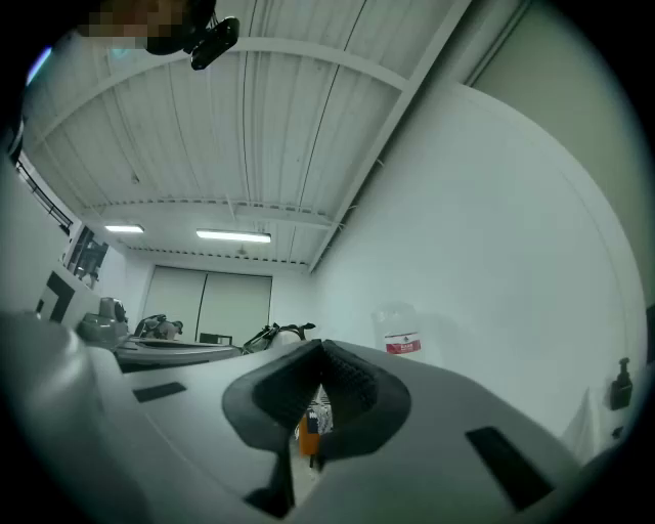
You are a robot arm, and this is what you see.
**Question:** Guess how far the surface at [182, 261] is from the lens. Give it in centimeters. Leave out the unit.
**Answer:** 313.7

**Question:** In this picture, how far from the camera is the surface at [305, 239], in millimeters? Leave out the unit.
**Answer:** 2976

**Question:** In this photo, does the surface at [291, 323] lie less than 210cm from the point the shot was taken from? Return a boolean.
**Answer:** false

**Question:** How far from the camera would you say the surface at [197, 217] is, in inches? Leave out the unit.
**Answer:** 82.3

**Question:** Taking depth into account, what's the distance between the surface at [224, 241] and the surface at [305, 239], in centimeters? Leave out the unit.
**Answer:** 170.4

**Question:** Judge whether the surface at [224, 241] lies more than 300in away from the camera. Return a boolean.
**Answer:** false

